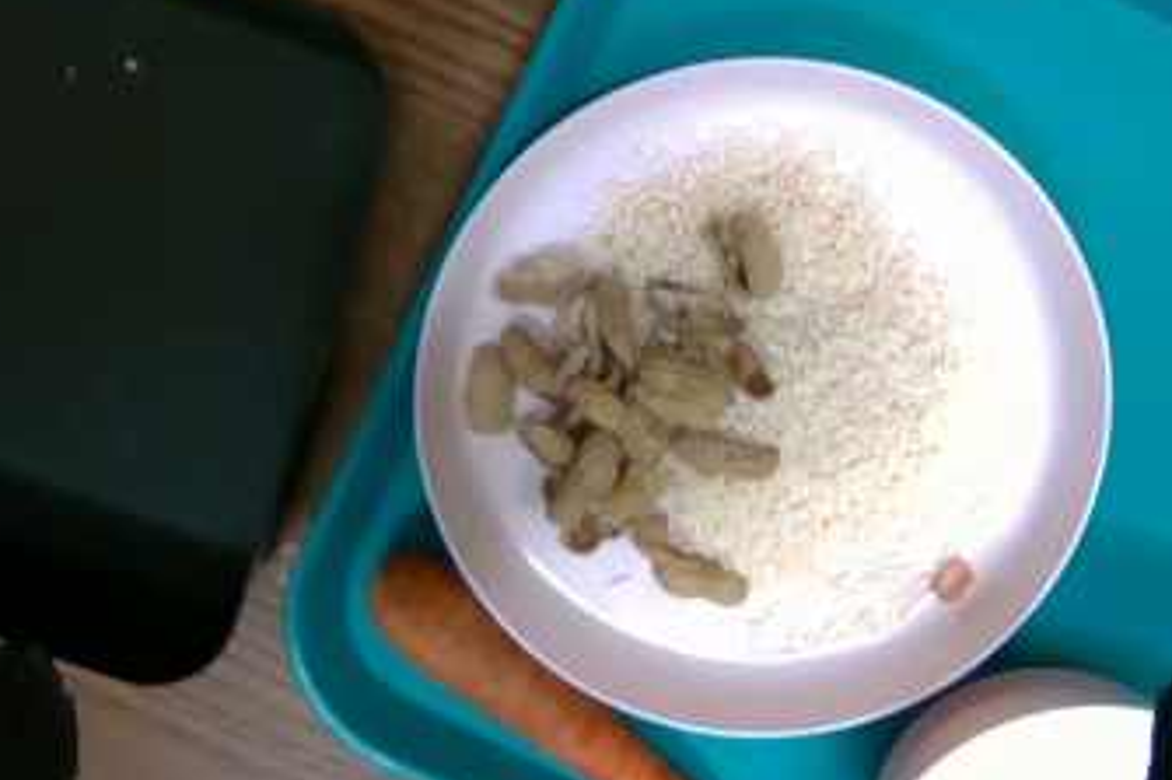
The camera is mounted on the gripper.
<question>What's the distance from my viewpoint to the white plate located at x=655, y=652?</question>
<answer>About 33.1 cm.</answer>
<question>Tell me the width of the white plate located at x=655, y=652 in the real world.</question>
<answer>About 18.6 cm.</answer>
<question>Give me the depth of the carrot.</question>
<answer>About 31.3 cm.</answer>
